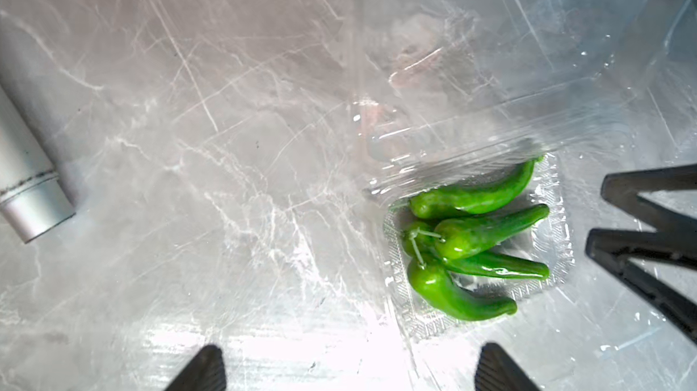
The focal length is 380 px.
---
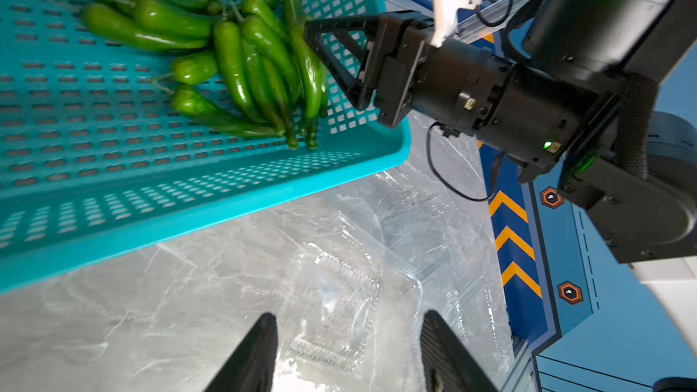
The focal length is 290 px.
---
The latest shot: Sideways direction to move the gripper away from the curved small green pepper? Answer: Right.
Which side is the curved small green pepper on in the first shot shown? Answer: Right.
